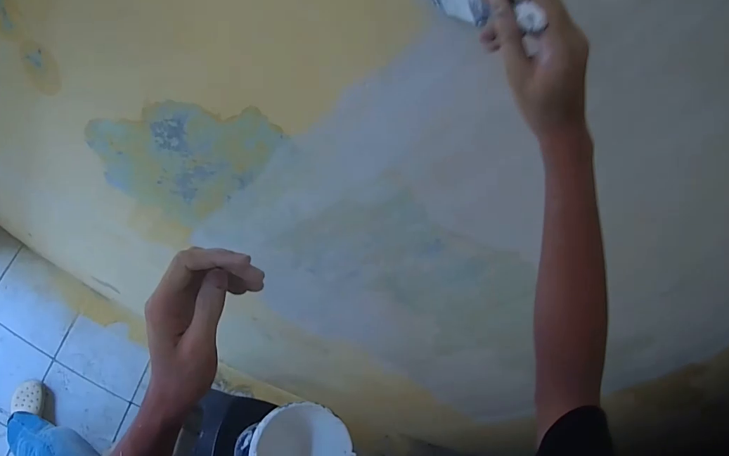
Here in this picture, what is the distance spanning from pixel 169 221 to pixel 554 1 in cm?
83.0

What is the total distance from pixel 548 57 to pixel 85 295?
5.034ft

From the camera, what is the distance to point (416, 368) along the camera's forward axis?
1.269 m

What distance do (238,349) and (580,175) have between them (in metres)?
1.278

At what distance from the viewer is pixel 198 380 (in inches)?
12.46

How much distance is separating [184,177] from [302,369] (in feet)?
2.838

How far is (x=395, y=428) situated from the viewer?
178.8 centimetres

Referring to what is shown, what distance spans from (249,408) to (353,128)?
804 mm

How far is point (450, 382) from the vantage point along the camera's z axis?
1.318 metres

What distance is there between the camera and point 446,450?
207.1cm

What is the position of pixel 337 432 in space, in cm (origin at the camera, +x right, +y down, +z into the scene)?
(-5.3, 53.0, 102.5)

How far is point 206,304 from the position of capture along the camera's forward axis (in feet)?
1.047

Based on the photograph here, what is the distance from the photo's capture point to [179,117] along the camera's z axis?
2.044 ft

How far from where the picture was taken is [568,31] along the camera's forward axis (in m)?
0.274

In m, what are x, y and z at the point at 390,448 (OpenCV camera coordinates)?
(0.160, 1.062, 1.890)

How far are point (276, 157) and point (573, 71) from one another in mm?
484

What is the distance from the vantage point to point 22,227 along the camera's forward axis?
1.064m

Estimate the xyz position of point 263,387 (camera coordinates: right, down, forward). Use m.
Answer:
(-0.369, 0.623, 1.557)
